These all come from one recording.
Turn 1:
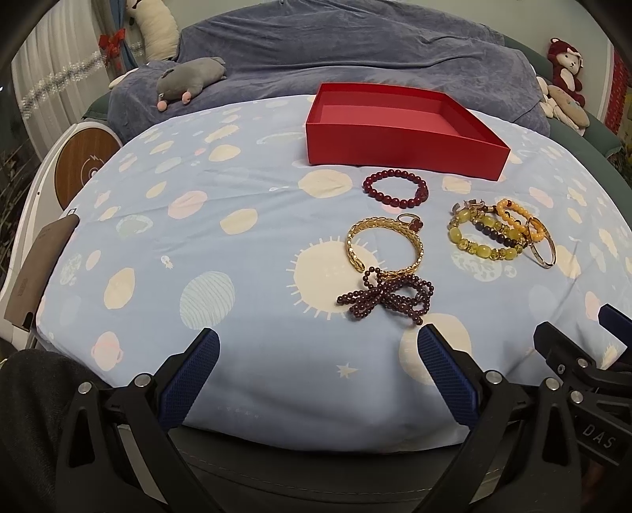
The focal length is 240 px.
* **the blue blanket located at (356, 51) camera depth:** 36 inches.
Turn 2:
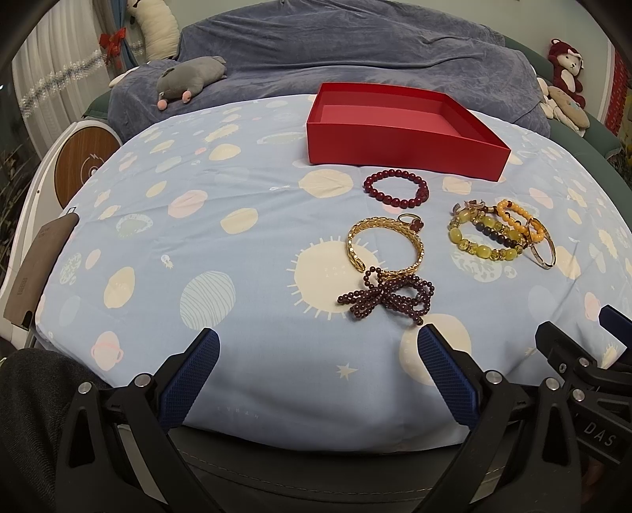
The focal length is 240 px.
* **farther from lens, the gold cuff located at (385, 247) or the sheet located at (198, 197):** The sheet.
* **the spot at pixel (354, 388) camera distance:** 5 inches.
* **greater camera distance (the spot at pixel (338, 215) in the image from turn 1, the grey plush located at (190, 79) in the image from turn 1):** The grey plush located at (190, 79) in the image from turn 1.
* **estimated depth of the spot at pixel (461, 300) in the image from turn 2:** 6 inches.
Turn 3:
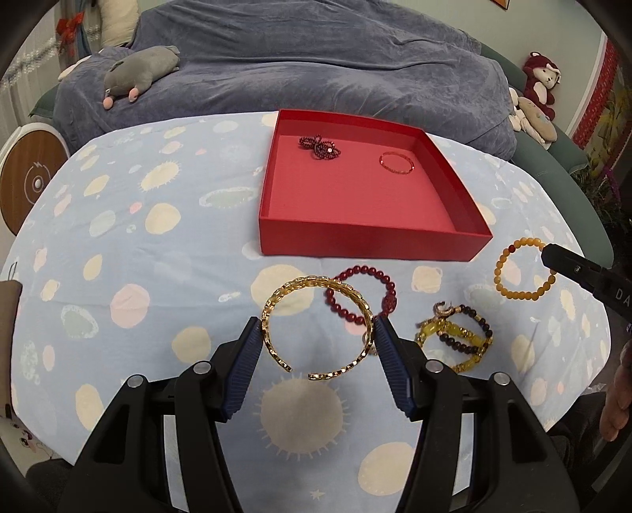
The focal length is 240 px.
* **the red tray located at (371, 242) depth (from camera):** 8 inches.
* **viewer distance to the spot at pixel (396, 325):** 8 inches.
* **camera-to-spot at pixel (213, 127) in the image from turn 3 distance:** 14 inches.
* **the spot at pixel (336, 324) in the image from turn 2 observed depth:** 6 inches.
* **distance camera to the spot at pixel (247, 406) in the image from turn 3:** 6 inches.
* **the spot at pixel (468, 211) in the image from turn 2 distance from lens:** 8 inches.
